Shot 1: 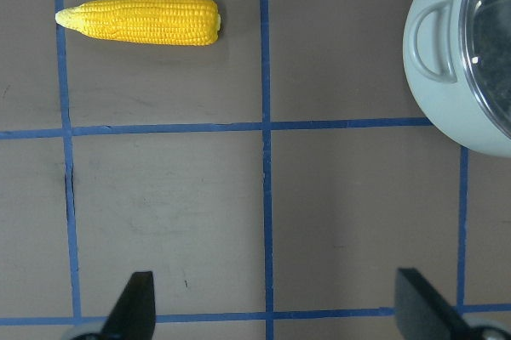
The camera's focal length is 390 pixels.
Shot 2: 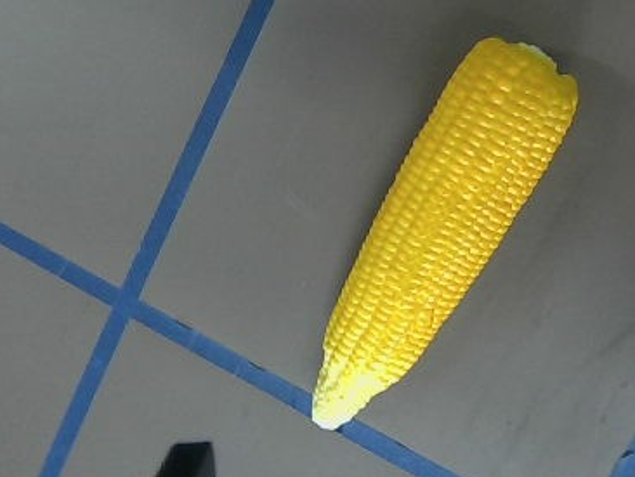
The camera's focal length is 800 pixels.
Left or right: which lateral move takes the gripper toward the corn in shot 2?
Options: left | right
right
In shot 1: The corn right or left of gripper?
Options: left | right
left
